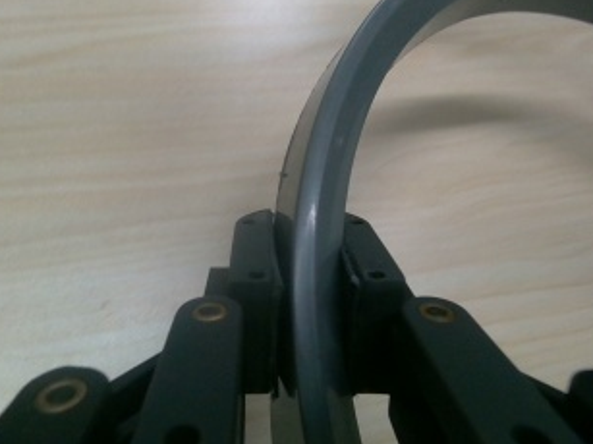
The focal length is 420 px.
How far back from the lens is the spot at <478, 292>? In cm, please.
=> 17.1 cm
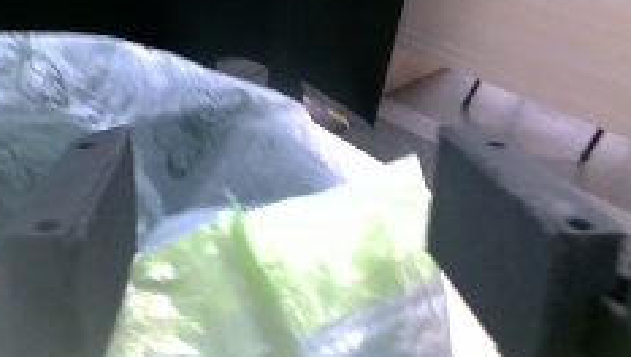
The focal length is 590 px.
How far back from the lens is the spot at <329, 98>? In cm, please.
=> 177.0 cm
